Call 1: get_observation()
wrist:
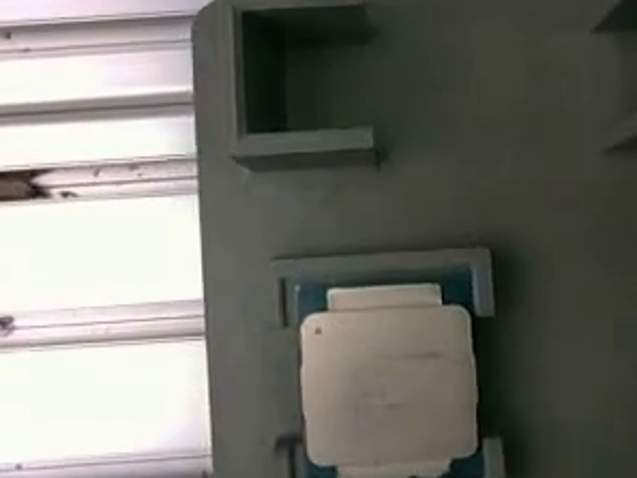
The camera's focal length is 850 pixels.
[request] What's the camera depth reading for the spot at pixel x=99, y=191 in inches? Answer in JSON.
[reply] {"result_in": 9.5}
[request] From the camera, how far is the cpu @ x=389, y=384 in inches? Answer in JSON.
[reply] {"result_in": 8.3}
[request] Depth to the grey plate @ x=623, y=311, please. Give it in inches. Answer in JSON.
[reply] {"result_in": 8.7}
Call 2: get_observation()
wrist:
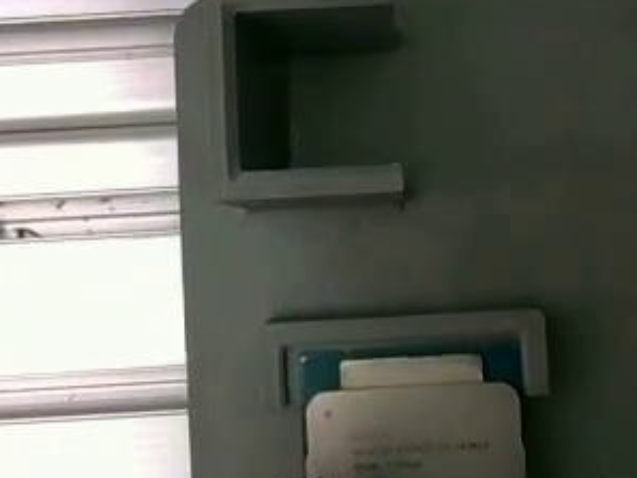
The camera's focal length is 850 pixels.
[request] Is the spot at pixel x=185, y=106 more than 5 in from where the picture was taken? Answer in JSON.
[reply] {"result": true}
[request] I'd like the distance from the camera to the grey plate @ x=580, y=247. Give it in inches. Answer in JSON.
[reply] {"result_in": 7.1}
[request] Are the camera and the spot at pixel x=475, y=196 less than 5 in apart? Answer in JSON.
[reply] {"result": false}
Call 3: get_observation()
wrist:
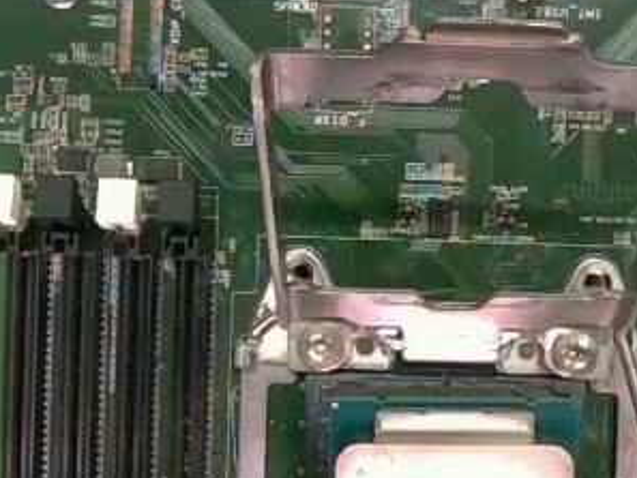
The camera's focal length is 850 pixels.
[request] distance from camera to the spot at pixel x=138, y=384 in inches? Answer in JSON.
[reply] {"result_in": 6.4}
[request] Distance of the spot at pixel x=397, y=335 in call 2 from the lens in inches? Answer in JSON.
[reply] {"result_in": 6.8}
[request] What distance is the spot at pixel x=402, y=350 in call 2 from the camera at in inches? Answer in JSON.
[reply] {"result_in": 6.8}
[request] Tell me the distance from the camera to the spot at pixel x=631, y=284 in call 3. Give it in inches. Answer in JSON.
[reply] {"result_in": 6.2}
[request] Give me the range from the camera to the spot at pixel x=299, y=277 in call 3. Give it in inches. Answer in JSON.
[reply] {"result_in": 6.4}
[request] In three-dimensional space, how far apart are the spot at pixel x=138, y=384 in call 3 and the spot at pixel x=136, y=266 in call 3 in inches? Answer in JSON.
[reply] {"result_in": 0.9}
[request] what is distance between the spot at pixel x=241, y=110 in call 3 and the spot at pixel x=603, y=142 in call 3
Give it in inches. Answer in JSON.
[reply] {"result_in": 2.7}
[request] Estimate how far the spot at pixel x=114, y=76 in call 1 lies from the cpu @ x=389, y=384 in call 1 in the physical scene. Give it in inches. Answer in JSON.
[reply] {"result_in": 4.4}
